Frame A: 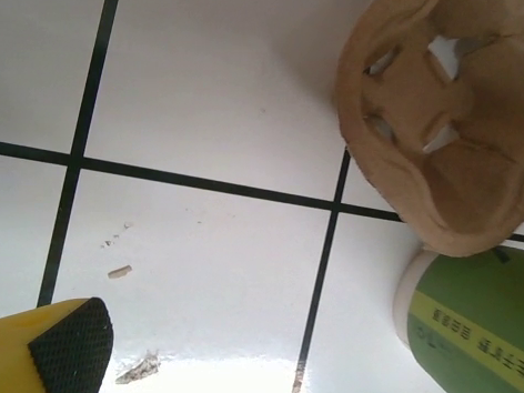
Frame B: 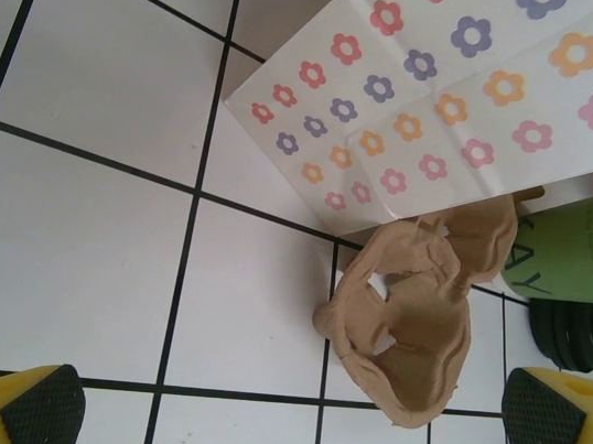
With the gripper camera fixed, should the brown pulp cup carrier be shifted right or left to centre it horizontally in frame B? left
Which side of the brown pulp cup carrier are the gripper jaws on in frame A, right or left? left
